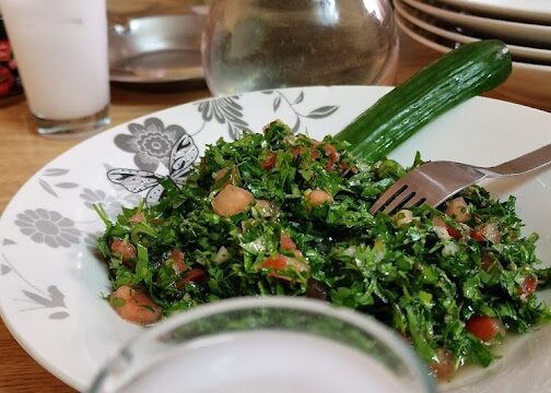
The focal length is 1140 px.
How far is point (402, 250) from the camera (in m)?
0.47
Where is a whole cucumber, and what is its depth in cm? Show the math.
Pixel: (428, 96)
Edges: (349, 146), (506, 48)
Apparent size = sqrt((506 - 349)^2 + (146 - 48)^2) = 185 px
Actual size ≈ 9.5 cm
Distance = focal length * actual size / apparent size = 1140 * 9.5 / 185 = 58.5 cm
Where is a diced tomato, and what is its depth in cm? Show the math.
Pixel: (135, 306)
Edges: (112, 294), (160, 318)
Apparent size = sqrt((160 - 112)^2 + (318 - 294)^2) = 54 px
Actual size ≈ 2.2 cm
Distance = focal length * actual size / apparent size = 1140 * 2.2 / 54 = 46.4 cm
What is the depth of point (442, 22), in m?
0.67
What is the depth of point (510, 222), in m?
0.51
